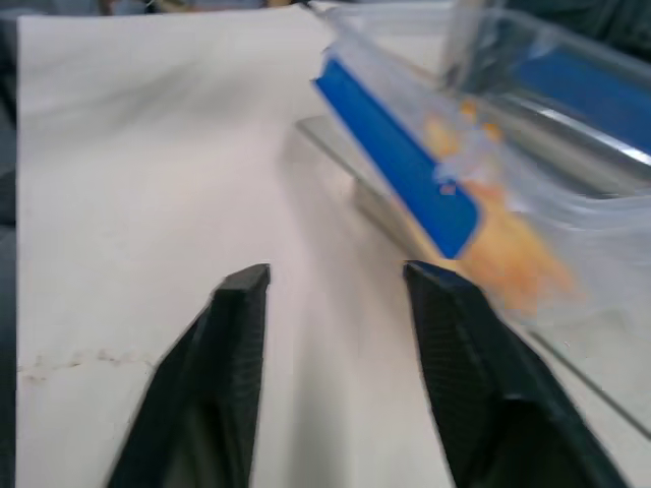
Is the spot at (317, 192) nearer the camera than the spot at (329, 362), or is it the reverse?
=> spot at (329, 362)
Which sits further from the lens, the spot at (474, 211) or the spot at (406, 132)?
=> spot at (406, 132)
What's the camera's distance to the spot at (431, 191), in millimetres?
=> 160
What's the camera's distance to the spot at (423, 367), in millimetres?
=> 86
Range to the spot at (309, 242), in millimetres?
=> 232
